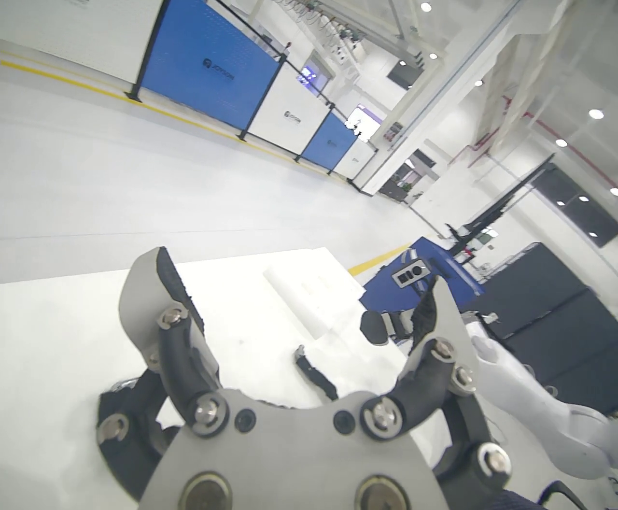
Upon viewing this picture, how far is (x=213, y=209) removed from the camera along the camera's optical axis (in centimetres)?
173.6

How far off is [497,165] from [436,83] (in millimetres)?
2920

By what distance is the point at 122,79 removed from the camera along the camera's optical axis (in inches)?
77.35

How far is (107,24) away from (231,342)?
2.69 m

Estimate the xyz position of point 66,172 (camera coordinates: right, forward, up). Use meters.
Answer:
(-1.232, 1.154, 0.469)

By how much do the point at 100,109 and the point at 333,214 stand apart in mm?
2788

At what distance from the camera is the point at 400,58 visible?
4330 mm

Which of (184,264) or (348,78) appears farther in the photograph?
(348,78)

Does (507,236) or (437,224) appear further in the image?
(437,224)

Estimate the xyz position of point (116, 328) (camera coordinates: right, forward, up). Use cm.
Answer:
(-23.2, 28.8, -9.0)

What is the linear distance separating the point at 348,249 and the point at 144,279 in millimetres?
2830

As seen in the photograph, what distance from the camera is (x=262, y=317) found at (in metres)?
0.46

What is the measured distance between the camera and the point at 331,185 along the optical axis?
4.57 m

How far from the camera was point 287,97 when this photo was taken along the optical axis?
3.23 meters

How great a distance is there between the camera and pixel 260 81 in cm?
282.5

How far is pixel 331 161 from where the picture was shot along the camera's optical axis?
15.025 feet

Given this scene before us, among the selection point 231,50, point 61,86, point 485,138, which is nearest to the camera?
point 61,86

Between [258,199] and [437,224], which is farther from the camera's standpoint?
[437,224]

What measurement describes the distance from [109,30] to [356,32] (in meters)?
5.08

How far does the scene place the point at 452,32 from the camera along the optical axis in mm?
3868

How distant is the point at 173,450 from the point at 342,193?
4.86m

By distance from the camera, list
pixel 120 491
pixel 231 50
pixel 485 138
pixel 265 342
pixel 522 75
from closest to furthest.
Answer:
pixel 120 491 < pixel 265 342 < pixel 231 50 < pixel 522 75 < pixel 485 138

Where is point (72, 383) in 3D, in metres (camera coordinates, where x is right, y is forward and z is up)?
(-0.237, 0.226, -0.131)
